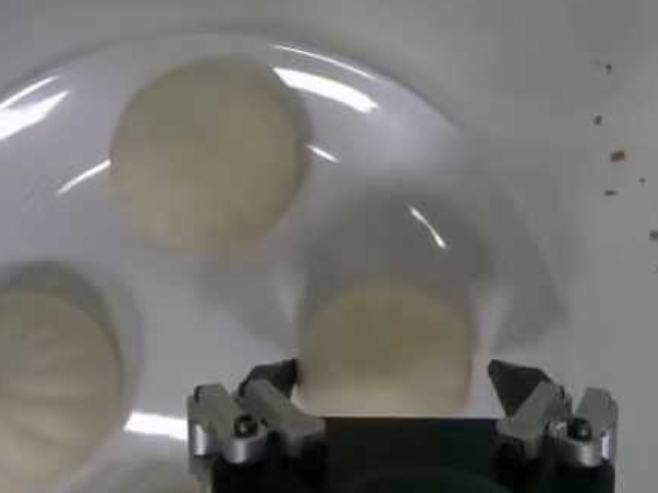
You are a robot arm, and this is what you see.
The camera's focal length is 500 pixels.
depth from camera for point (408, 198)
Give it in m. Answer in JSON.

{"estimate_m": 0.244}

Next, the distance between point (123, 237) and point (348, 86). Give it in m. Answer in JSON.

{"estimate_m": 0.127}

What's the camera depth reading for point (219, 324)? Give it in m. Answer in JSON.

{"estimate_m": 0.242}

